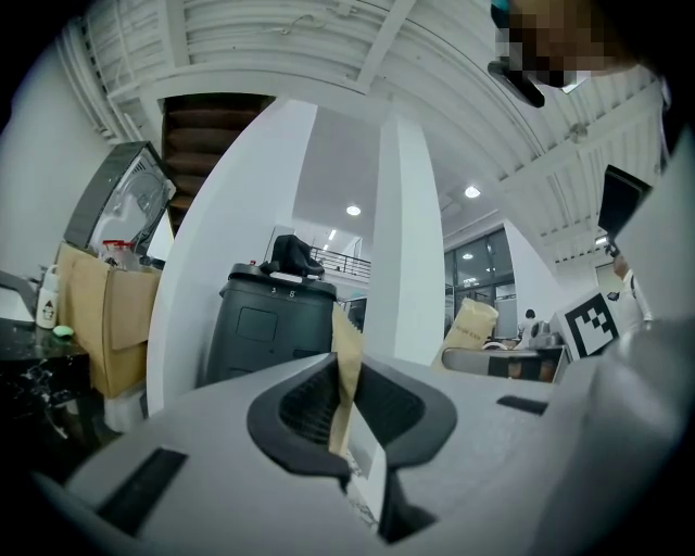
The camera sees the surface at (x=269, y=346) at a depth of 59.4 centimeters.
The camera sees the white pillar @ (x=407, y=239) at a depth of 53.1 centimeters.
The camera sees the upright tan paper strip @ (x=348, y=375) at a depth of 9.6 centimeters.
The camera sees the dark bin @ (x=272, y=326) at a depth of 61.5 centimeters.
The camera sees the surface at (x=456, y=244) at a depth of 568.1 centimeters.
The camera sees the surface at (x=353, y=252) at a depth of 672.9 centimeters.
